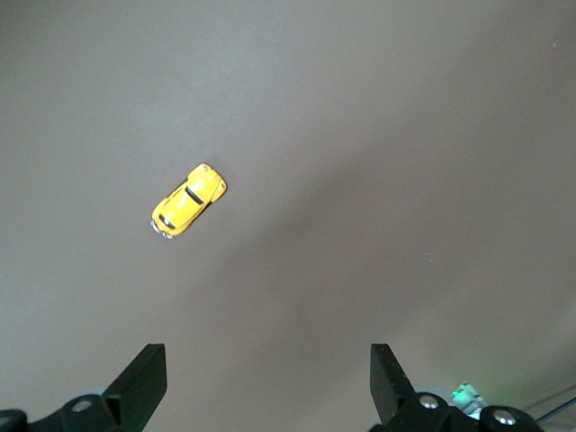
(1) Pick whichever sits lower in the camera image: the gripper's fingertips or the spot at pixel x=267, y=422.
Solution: the spot at pixel x=267, y=422
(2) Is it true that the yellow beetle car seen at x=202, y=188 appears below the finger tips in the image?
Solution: no
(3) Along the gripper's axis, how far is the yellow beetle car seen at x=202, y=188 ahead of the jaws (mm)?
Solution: 285
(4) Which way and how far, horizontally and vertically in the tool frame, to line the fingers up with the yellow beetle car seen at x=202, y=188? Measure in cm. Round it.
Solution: 10 to the left / 8 up
